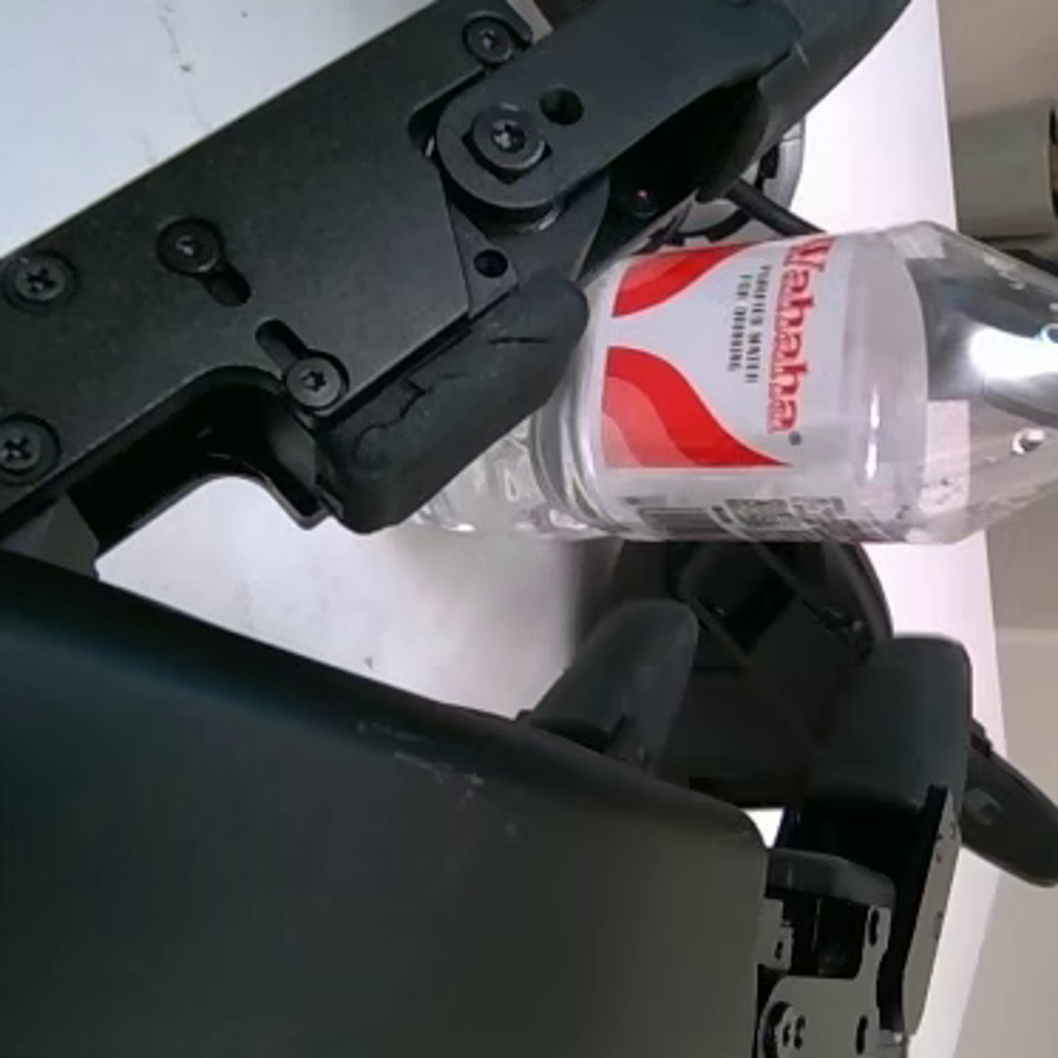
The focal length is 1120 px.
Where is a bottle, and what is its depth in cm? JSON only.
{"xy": [835, 407], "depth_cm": 18.1}
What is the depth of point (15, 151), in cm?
16.8
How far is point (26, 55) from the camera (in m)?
0.169
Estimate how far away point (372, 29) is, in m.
0.234
